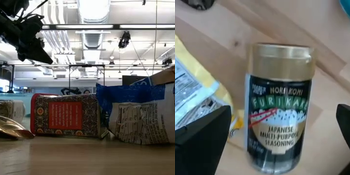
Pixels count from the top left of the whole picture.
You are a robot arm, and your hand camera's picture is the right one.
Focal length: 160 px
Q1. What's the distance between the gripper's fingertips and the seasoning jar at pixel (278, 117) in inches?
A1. about 0.6in

